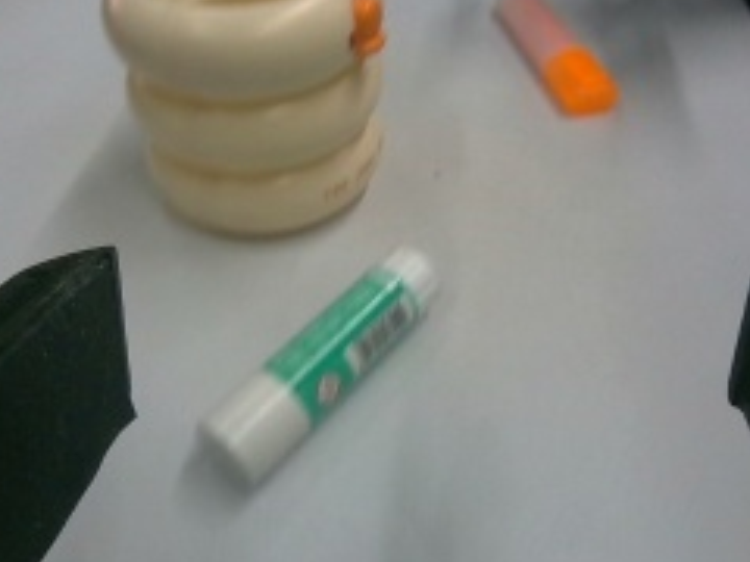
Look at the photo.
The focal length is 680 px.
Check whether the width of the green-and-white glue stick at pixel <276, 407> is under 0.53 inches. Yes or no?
no

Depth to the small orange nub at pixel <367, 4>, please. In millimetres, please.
around 234 millimetres

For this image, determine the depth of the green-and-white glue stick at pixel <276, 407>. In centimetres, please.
around 20.5 centimetres

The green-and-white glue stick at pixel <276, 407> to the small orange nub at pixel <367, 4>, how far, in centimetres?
around 13.9 centimetres

